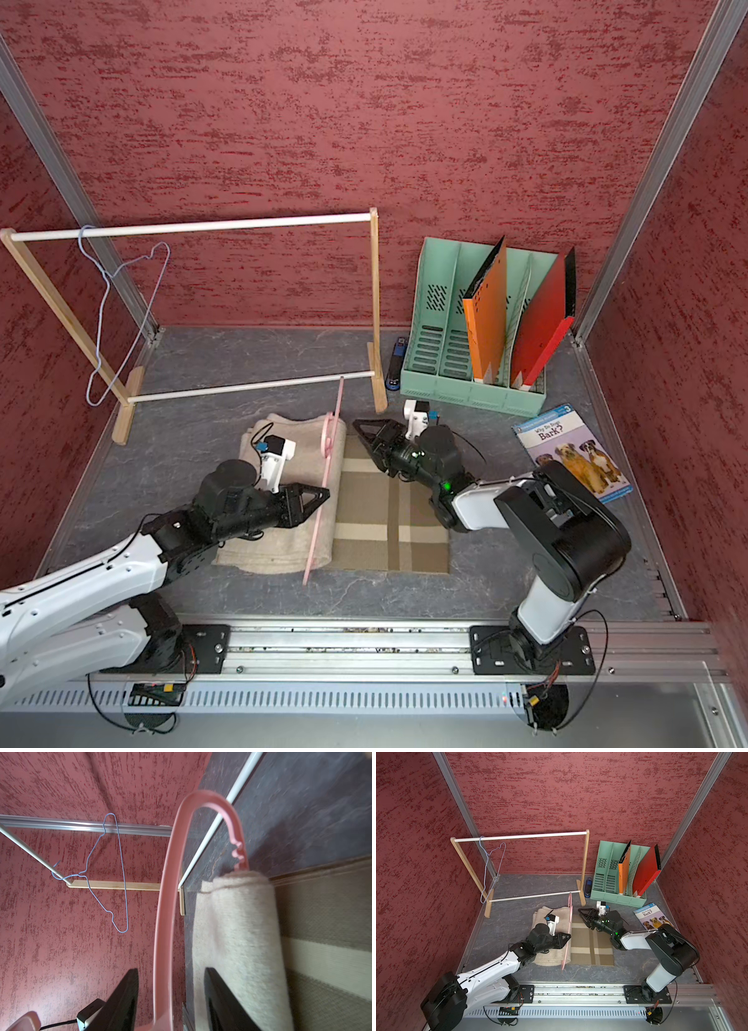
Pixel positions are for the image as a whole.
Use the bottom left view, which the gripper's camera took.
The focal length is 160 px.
Prompt: I want to know how far the scarf at x=238, y=933 is from the camera. Use a full sentence.
Response: The z-distance from the camera to the scarf at x=238, y=933 is 17.2cm.

Prompt: The point at x=240, y=762 vs the point at x=196, y=779, which is nearer the lens? Use a full sentence.
Response: For the point at x=240, y=762 versus the point at x=196, y=779, closer to the camera is the point at x=240, y=762.

Prompt: please estimate depth for the point at x=106, y=785
Use a full sentence.
Response: The estimated depth of the point at x=106, y=785 from the camera is 49.2cm.

Prompt: How much distance separates the camera from the point at x=274, y=845? Use a full sentence.
Response: From the lens, the point at x=274, y=845 is about 21.2cm away.

Prompt: What is the depth value of the point at x=317, y=853? Use a full sentence.
Response: The scene depth at the point at x=317, y=853 is 16.4cm.

Prompt: The point at x=293, y=968 and the point at x=135, y=858: which of them is farther from the lens? Use a full sentence.
Response: Of the point at x=293, y=968 and the point at x=135, y=858, the camera is farther from the point at x=135, y=858.

